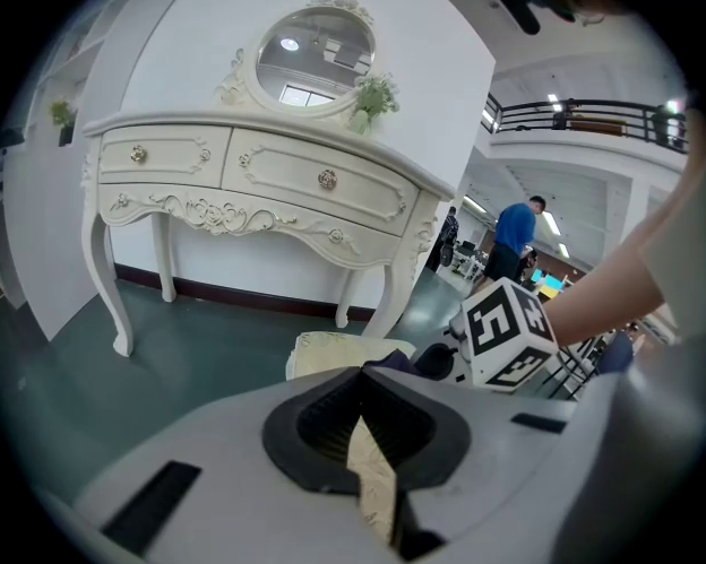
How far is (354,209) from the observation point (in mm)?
317

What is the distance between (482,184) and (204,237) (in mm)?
5571

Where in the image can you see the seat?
(327,350)

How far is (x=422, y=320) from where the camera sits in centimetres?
137.9

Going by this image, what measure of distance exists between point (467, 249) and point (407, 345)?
235.30 inches

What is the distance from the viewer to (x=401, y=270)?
43.0 cm

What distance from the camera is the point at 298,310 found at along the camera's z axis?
928 mm

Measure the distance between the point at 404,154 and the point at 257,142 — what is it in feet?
2.223

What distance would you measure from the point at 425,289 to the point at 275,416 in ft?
7.476

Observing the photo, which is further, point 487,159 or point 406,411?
point 487,159

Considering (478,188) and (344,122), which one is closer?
(344,122)

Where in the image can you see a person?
[515, 228]

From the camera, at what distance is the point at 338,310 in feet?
2.970

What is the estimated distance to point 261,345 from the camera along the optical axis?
0.697 meters

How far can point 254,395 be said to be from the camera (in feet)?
0.223

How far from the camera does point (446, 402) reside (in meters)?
0.062

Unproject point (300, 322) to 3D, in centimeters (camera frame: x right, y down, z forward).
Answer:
(-28.8, 22.4, 90.0)

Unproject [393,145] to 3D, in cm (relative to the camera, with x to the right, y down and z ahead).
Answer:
(17.7, -61.2, 62.7)
